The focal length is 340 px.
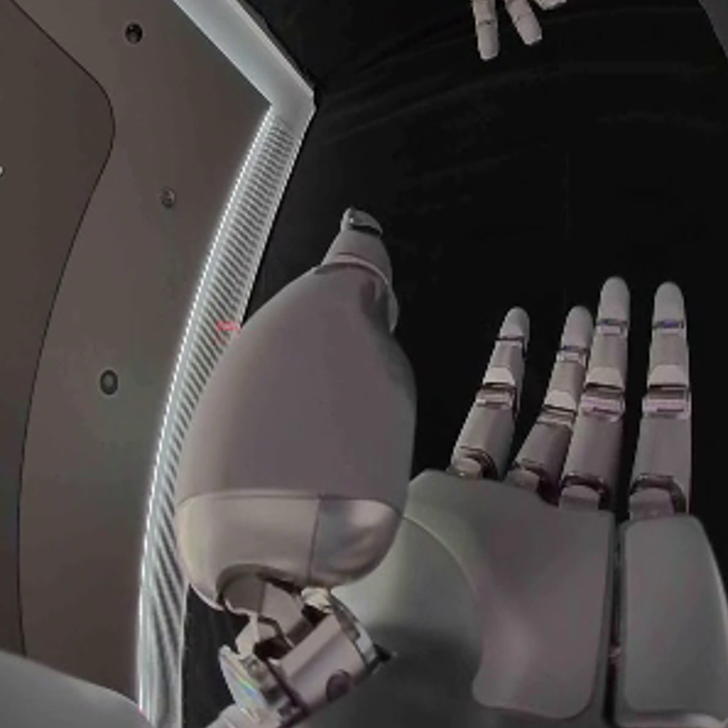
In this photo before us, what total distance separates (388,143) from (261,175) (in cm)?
62.0

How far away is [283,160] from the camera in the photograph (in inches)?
53.04

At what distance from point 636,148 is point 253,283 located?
54.00 inches

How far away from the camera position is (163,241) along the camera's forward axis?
113.8 centimetres

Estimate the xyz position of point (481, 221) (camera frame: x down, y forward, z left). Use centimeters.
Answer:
(-26.8, 71.1, -27.3)

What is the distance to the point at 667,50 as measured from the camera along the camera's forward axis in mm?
414

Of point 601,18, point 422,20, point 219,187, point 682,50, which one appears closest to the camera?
point 682,50

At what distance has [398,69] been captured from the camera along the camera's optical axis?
105.5 cm

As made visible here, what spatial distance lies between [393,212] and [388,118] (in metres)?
0.349

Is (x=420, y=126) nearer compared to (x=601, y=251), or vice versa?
(x=601, y=251)

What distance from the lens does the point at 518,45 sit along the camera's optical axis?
71.5 cm

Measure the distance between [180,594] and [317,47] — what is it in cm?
187.9

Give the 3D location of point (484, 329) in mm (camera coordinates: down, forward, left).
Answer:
(-55, 666, -252)

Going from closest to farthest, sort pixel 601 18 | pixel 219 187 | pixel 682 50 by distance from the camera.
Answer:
pixel 682 50 → pixel 601 18 → pixel 219 187

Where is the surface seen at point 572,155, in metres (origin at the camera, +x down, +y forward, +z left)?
(-0.372, 0.580, -0.466)

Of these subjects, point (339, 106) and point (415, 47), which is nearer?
point (415, 47)

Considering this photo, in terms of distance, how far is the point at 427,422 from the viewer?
71.4 centimetres

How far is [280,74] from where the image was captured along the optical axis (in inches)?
49.57

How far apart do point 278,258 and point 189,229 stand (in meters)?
0.374

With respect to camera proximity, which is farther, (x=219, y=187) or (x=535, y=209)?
(x=219, y=187)

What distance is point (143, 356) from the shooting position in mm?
1149

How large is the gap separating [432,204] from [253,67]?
40.79 inches

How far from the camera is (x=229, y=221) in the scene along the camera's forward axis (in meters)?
1.275
